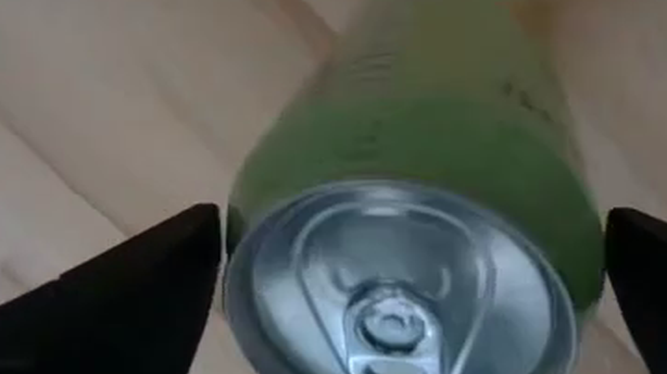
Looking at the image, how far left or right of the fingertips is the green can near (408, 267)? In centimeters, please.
left: 0.3cm
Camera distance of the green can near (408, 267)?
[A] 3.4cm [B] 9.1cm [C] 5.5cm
[B] 9.1cm
